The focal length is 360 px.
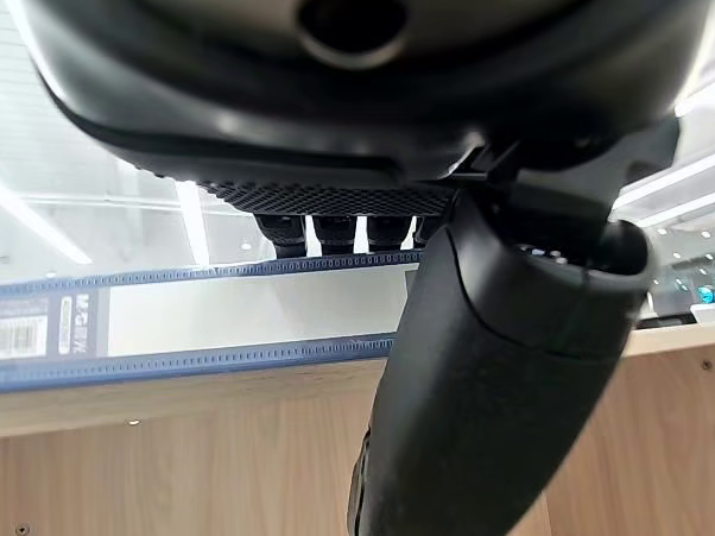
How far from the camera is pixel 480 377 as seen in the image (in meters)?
0.06

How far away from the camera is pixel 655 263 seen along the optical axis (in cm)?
6.0

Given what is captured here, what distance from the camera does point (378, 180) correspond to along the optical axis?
62 mm

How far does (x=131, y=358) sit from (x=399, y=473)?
8.7 centimetres

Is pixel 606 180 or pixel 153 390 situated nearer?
pixel 606 180

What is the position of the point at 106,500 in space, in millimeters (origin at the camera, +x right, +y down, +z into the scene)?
(-216, 201, 314)

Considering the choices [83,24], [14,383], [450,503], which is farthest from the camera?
[14,383]

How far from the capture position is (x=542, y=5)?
43mm

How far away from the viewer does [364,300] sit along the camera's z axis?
12.1 centimetres

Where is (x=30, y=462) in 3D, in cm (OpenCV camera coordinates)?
(-27.0, 16.1, 30.2)

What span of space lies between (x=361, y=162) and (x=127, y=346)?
9.7 cm

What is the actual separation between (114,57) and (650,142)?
0.254 ft

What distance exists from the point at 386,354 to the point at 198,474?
1.053 ft

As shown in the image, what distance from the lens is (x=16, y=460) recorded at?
0.30 m

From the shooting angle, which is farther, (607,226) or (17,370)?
(17,370)

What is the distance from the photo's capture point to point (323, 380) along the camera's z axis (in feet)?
0.41

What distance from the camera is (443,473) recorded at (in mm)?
66

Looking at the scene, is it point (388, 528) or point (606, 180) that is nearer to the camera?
point (606, 180)

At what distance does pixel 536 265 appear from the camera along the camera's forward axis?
0.05 meters

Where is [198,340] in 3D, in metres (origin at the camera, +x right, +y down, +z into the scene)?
(-0.048, 0.022, 0.113)

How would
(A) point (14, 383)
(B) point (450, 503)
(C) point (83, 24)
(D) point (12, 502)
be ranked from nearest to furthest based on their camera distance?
(C) point (83, 24), (B) point (450, 503), (A) point (14, 383), (D) point (12, 502)

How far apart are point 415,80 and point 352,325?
3.13 inches
